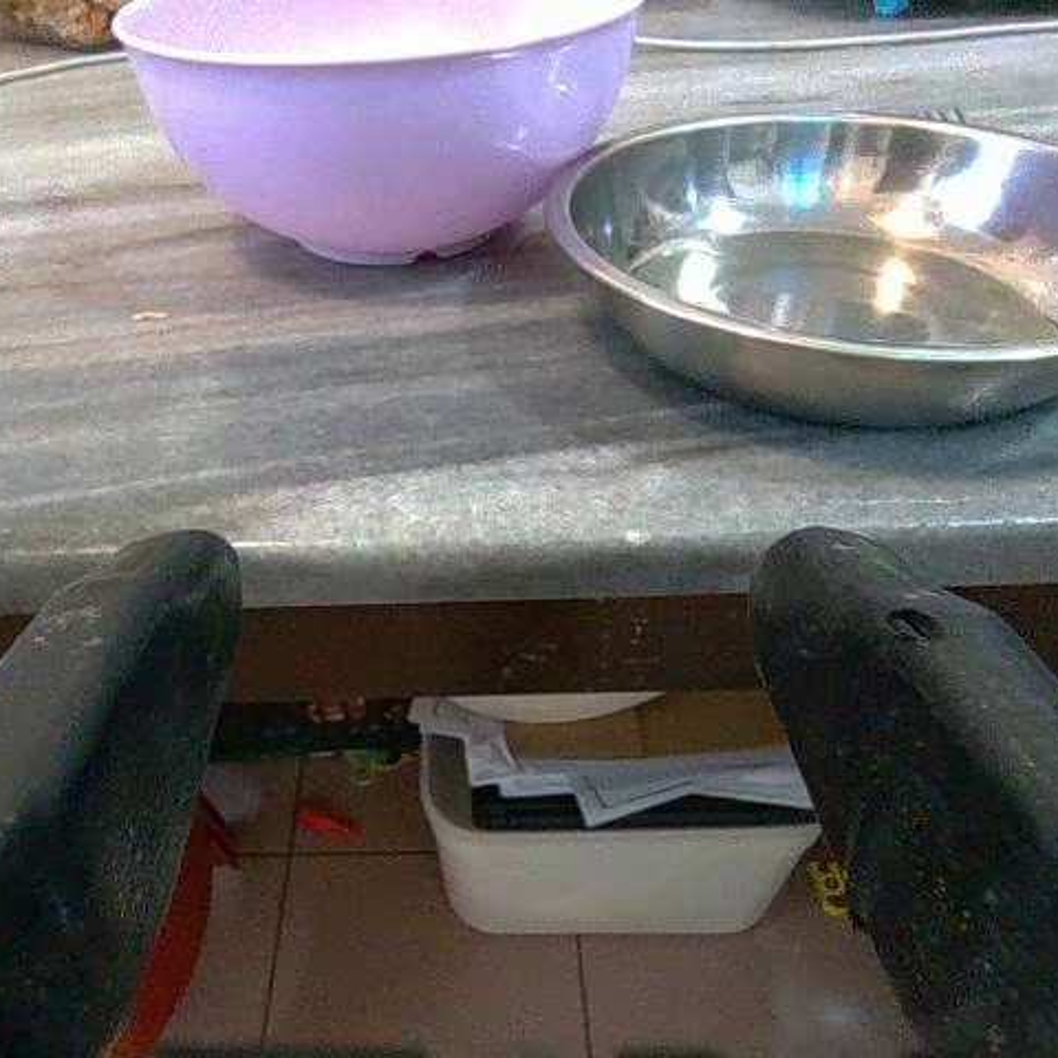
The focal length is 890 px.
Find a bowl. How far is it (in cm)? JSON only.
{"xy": [373, 111], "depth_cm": 20.2}
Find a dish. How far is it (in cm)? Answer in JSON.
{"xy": [867, 265], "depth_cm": 23.7}
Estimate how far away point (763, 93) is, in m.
0.368
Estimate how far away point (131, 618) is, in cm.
7.4
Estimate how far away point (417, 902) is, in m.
0.814
